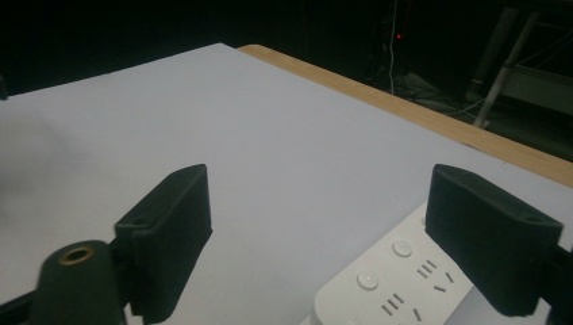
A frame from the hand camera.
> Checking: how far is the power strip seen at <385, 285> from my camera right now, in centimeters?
20.5 centimeters.
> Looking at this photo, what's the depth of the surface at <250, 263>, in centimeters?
25.0 centimeters or so.
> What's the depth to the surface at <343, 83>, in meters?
It's roughly 0.546 meters from the lens.
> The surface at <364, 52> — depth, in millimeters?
The camera is 1655 millimeters from the surface at <364, 52>.
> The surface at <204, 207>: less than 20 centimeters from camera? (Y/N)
Y
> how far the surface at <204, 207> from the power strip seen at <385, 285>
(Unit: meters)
That's roughly 0.166 meters.
